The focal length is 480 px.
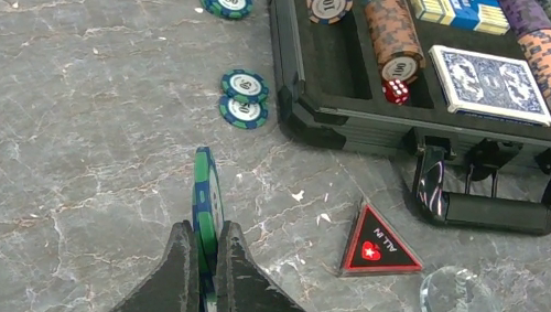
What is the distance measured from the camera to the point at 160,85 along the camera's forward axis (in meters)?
0.38

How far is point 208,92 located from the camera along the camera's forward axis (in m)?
0.39

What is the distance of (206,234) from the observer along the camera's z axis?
5.07 inches

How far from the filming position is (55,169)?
30.5 centimetres

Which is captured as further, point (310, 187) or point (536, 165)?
point (536, 165)

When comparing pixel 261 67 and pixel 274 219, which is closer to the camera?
pixel 274 219

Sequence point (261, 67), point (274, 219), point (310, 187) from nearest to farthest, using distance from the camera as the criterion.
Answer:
point (274, 219) → point (310, 187) → point (261, 67)

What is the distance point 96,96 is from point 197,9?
14.3 centimetres

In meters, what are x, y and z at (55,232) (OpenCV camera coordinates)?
(-0.137, 0.047, 0.281)

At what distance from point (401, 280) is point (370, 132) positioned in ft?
0.36

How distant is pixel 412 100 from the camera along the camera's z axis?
402 mm

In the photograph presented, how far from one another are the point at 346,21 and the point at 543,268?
0.837 feet

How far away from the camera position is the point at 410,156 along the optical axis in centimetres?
39.0

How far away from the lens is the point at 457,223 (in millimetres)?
381

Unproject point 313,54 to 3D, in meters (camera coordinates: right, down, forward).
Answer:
(0.028, -0.078, 0.376)

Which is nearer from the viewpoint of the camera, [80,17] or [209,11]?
[80,17]

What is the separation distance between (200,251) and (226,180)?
231 millimetres

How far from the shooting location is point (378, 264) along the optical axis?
340mm

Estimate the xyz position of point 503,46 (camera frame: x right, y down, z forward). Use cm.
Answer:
(20.2, -9.7, 45.7)

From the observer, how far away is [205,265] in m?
0.10

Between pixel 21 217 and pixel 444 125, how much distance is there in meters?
0.30

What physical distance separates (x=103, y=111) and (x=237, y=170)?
109 millimetres

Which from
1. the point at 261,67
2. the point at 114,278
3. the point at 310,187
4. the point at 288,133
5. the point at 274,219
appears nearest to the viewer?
the point at 114,278
